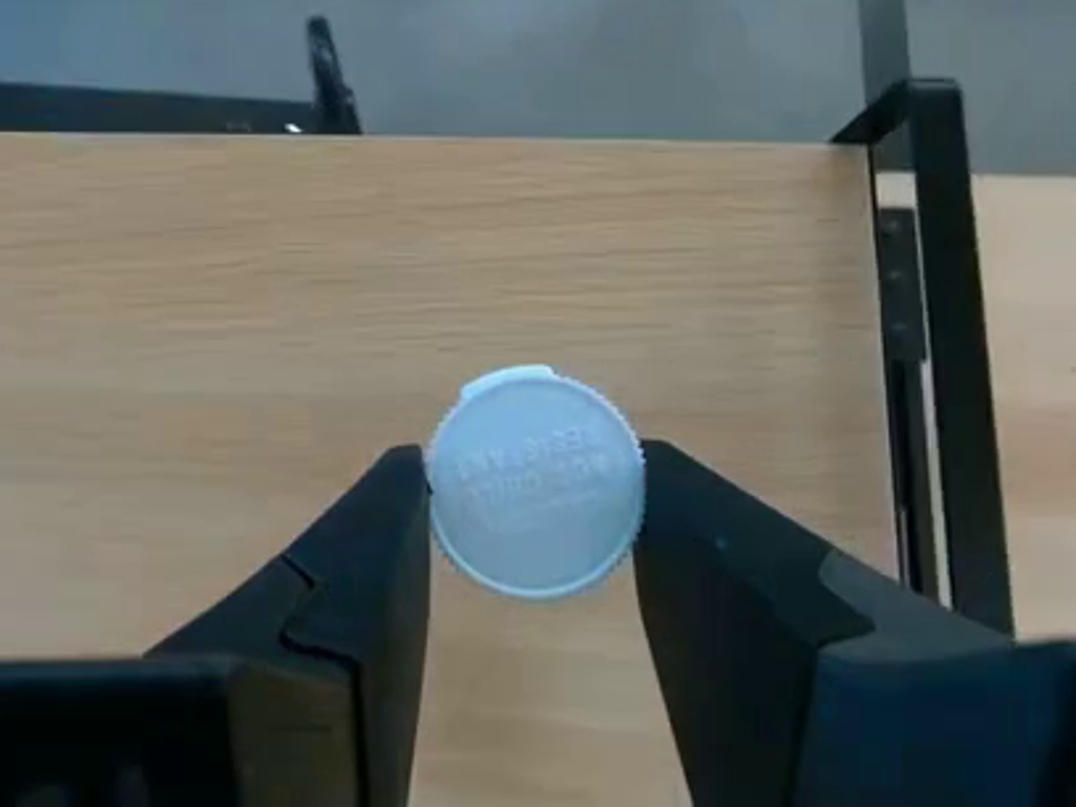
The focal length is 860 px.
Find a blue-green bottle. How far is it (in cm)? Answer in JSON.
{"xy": [536, 486], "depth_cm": 9.6}
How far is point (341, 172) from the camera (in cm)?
19.8
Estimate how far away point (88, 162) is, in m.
0.197
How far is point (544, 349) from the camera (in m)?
0.193
